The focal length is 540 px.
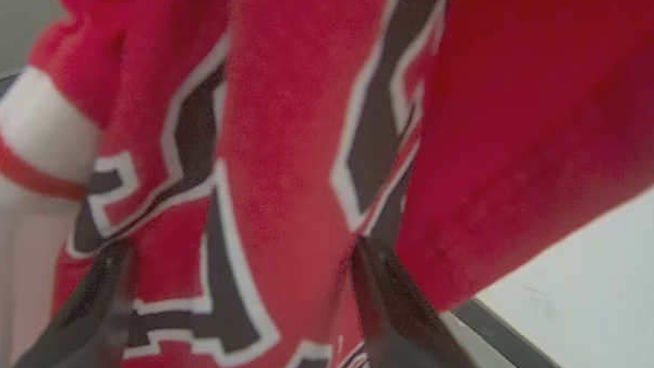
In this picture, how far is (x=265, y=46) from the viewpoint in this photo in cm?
8.4

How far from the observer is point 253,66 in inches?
3.34

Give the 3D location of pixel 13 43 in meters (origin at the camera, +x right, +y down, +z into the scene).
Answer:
(-0.441, -0.205, 0.718)

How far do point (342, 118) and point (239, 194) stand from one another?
0.021m

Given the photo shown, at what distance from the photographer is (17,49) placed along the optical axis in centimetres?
72.5

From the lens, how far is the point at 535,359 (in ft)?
2.218

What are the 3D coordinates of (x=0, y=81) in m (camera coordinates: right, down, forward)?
(-0.470, -0.155, 0.727)

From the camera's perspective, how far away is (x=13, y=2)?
27.53 inches

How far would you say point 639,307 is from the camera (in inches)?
22.00

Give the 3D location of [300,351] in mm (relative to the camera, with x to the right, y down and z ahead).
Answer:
(-5, 34, 108)

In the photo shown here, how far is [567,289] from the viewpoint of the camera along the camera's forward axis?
61.7 cm

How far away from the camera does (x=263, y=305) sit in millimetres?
100

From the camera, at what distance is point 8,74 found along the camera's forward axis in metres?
0.731
